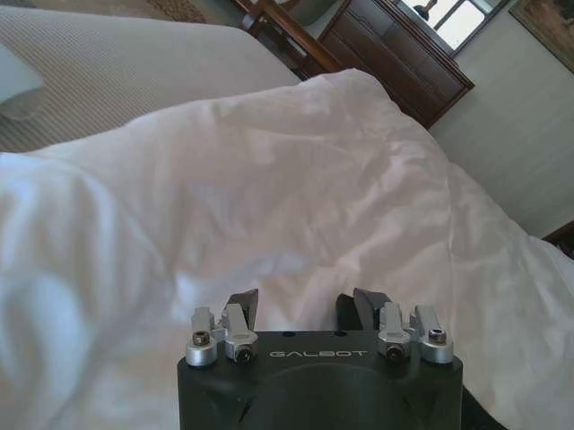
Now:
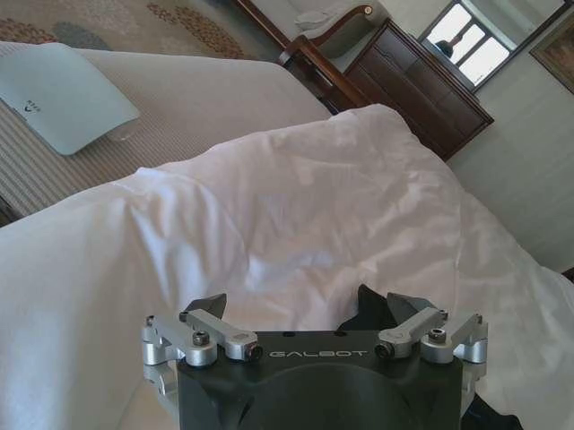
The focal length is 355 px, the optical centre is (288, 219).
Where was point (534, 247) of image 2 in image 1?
[515, 214]
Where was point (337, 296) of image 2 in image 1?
[308, 313]
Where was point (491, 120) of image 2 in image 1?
[472, 85]
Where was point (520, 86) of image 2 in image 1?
[499, 48]
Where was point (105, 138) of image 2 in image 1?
[1, 116]
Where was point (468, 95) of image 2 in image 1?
[447, 60]
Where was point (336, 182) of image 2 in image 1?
[306, 159]
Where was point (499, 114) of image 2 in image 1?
[479, 78]
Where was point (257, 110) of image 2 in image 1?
[215, 80]
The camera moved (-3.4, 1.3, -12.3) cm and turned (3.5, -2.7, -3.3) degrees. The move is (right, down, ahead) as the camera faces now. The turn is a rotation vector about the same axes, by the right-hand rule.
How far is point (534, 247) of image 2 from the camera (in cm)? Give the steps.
In image 1: (515, 214)
Lens distortion: small
Corrected for the turn = (515, 214) rotated by (-3.5, 2.7, 3.3) degrees = (539, 250)
Parallax in x = 539 - 534 = 5 px, too small to triangulate
Depth by eye ≈ 325.6 cm
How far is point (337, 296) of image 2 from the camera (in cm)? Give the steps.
In image 1: (308, 313)
Lens distortion: small
Corrected for the turn = (308, 313) rotated by (-3.5, 2.7, 3.3) degrees = (319, 338)
Parallax in y = 338 - 296 = 42 px
Pixels from centre = 338 - 219 = 119 px
Depth = (focal length × move down - pixels from centre × move ahead) / parallax = (355 × 1.3 - 119 × (-12.3)) / 42 = (461.5 - (-1463.7)) / 42 = 1925.2 / 42 = 45.8 cm
